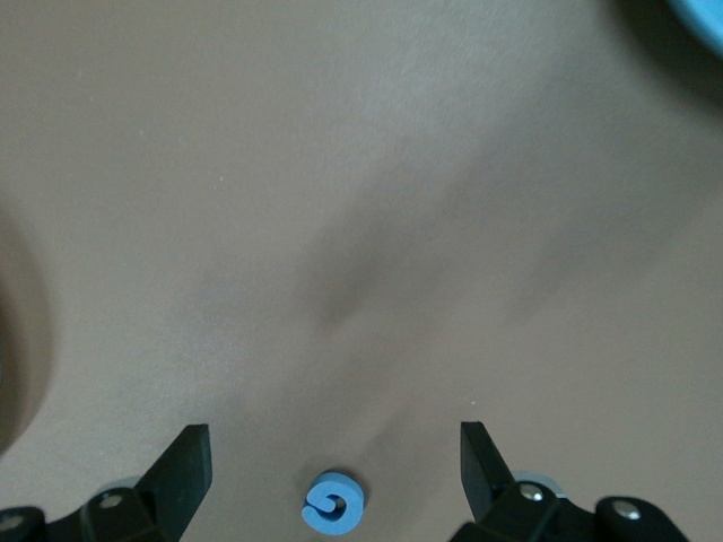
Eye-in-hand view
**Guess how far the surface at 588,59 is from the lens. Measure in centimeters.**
20.2cm

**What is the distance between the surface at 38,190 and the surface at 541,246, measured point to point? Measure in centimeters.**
24.9cm

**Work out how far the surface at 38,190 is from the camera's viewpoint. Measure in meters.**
0.212m

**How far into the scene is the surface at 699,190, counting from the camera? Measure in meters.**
0.212m

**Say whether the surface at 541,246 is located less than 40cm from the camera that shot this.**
yes

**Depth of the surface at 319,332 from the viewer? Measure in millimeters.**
223mm

